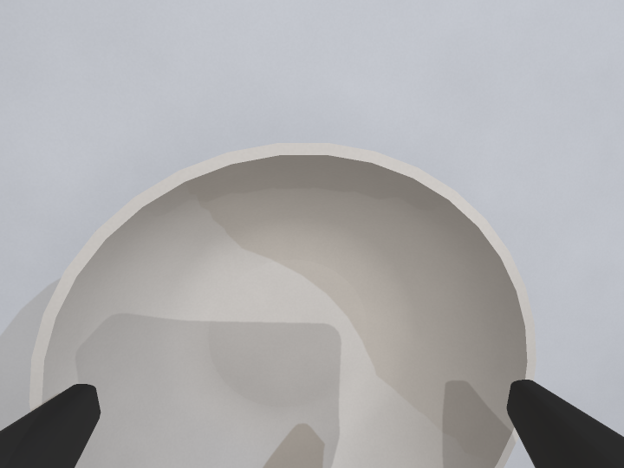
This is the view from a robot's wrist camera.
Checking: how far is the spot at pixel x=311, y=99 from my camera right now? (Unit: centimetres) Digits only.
15.0
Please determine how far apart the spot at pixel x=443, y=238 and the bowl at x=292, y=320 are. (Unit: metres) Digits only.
0.063
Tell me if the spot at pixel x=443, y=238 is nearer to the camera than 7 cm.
no
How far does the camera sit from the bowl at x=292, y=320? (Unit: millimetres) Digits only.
163
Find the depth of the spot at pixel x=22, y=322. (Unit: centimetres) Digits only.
15.2
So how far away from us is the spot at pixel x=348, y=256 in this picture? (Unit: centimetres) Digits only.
15.9
